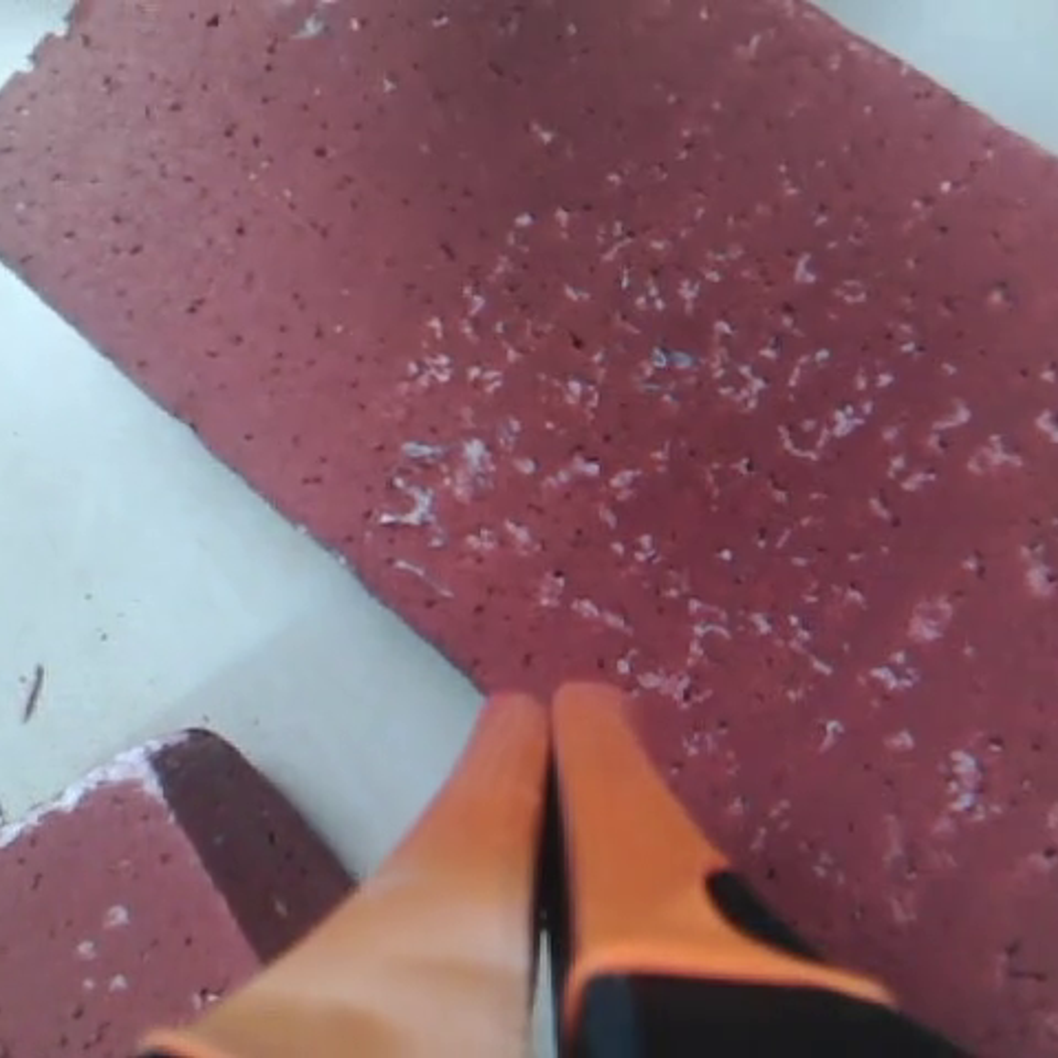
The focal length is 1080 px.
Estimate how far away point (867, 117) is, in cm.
17.2
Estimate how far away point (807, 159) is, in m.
0.173
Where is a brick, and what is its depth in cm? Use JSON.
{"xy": [708, 373], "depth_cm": 17.0}
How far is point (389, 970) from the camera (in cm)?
6.7
